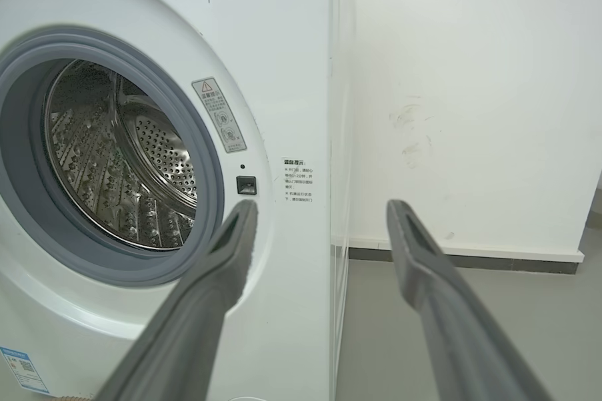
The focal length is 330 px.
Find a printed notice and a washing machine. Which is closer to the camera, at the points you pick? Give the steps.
Printed notice: pixel (207, 90), depth ≈ 34.6 cm
Washing machine: pixel (121, 92), depth ≈ 74.9 cm
Compare the depths: 34.6 < 74.9
Closer to the camera: printed notice
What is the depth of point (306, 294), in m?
0.41
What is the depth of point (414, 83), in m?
0.86
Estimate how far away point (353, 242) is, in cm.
105.3
